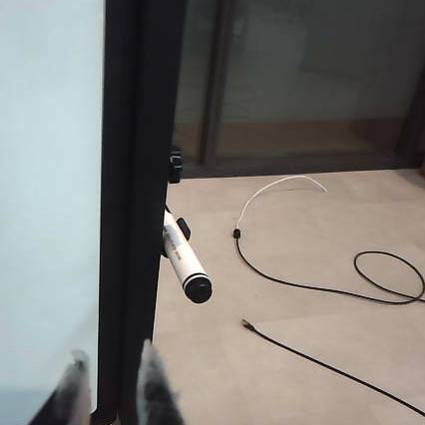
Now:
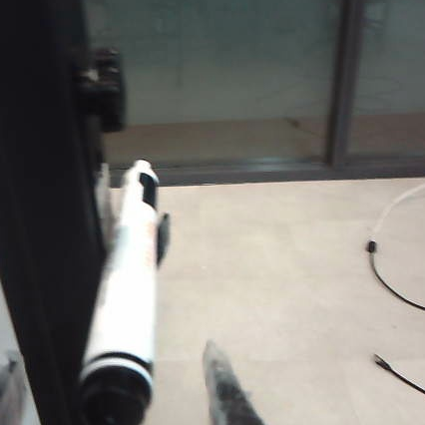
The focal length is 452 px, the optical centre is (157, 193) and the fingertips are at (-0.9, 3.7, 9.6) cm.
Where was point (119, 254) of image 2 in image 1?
[174, 238]
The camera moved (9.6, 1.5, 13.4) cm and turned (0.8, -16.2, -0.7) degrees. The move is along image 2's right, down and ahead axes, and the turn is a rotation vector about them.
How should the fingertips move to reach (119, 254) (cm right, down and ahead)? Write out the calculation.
Match in image 1: (174, 238)
Lens distortion: small
With the camera's turn undone = (174, 238) rotated by (-0.8, 16.2, 0.7) degrees = (306, 248)
Shift in x = 306 - 119 = 187 px
Pixels from centre = 306 - 157 = 149 px
Depth = (focal length * move right - pixels from centre * move ahead) / shift = (452 * 9.6 - 149 * 13.4) / 187 = (4339.2 - 1996.6) / 187 = 2342.6 / 187 = 12.5 cm
Right of the camera = (x - centre x) * depth / focal length = (119 - 157) * 12.5 / 452 = -1.1 cm
Down from the camera = (y - centre y) * depth / focal length = (254 - 193) * 12.5 / 452 = 1.7 cm
Offset = (right, down, depth) - fingertips = (-1.1, 1.7, 12.5) - (-0.9, 3.7, 9.6) = (-0.2, -2.0, 2.9) cm
Between the fingers? no
